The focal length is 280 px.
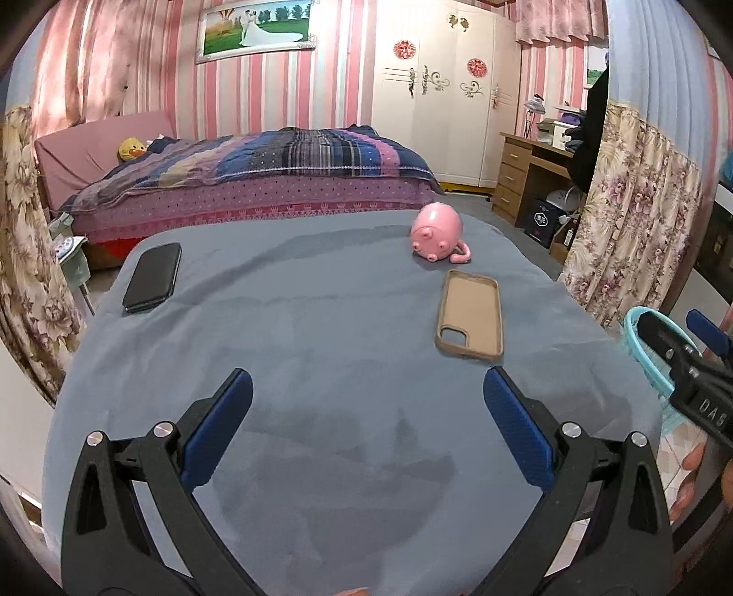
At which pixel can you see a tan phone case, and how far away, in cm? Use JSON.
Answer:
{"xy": [469, 313], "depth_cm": 32.0}

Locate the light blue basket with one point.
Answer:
(655, 372)

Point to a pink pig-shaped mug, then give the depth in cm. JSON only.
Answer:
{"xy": [435, 233], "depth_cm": 39.6}

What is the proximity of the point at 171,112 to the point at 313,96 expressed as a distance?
5.498ft

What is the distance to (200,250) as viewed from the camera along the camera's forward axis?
1.326ft

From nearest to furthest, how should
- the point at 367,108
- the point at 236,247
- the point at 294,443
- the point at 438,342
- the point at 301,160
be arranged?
the point at 294,443 < the point at 438,342 < the point at 236,247 < the point at 301,160 < the point at 367,108

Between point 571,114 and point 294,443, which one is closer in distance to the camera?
point 294,443

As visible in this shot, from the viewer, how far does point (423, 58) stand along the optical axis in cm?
190.9

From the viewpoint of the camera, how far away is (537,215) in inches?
71.88

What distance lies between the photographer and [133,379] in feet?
0.67

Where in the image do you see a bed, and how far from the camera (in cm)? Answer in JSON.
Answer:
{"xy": [256, 183], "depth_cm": 112.0}

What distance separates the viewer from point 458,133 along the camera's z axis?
7.814 feet

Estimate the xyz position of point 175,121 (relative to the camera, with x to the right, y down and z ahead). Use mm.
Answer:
(-2166, -1935, 2235)

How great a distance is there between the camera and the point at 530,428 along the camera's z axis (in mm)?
69

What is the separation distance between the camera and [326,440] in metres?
0.19

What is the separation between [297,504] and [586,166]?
73.05 inches

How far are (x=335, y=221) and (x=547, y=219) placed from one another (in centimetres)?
191.3

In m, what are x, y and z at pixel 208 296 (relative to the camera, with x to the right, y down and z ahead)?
(-0.199, 0.006, 0.318)

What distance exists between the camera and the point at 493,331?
29.7cm

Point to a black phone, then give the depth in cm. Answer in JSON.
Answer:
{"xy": [154, 276], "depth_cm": 32.6}

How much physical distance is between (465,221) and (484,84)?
103.96 inches

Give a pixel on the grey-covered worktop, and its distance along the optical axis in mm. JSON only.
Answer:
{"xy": [320, 366], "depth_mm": 251}

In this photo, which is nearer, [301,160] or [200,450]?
[200,450]
